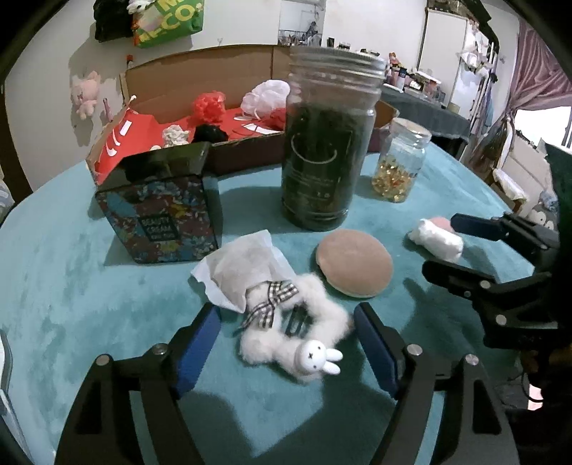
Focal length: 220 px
The point at (291,434) or the point at (254,124): which one is nearer the camera? Answer in JSON. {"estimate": "point at (291,434)"}
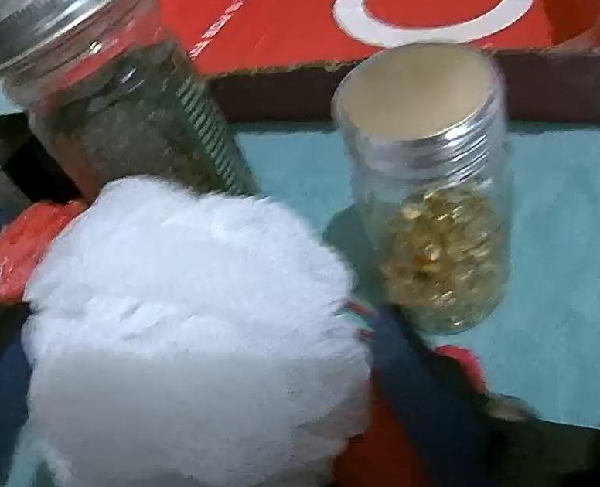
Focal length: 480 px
The point at (31,112) or the point at (497,406): which one is nearer the camera? Answer in JSON. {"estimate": "point at (497,406)"}
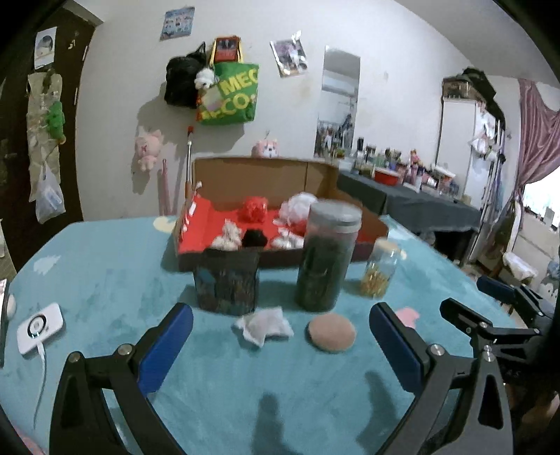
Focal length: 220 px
The point at (364,240) or the point at (222,294): which one is nearer the camera? Answer in JSON. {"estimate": "point at (222,294)"}
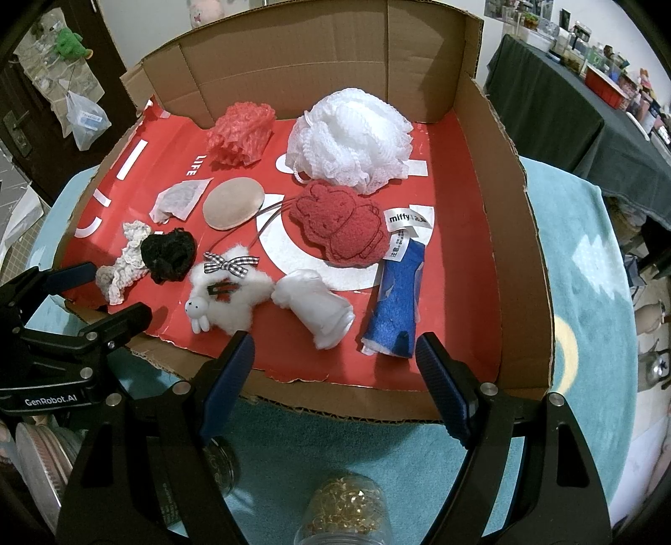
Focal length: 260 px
The point at (377,341) or the point at (544,228): which one is nearer the camera? Answer in JSON. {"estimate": "point at (377,341)"}
